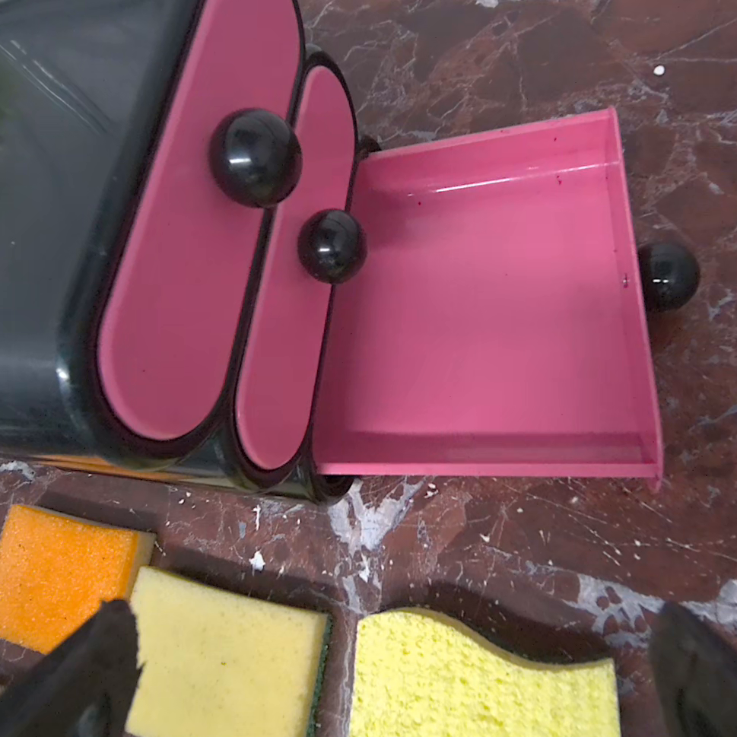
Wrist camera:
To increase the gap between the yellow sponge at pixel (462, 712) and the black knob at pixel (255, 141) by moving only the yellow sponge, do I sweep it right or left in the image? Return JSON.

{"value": "right"}

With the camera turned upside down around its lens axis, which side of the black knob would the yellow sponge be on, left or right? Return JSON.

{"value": "left"}

